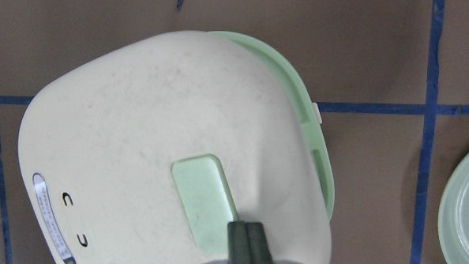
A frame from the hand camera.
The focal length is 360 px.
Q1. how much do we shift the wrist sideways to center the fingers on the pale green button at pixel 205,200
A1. 1.9 centimetres left to line up with the pale green button at pixel 205,200.

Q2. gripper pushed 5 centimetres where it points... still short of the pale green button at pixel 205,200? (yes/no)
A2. No.

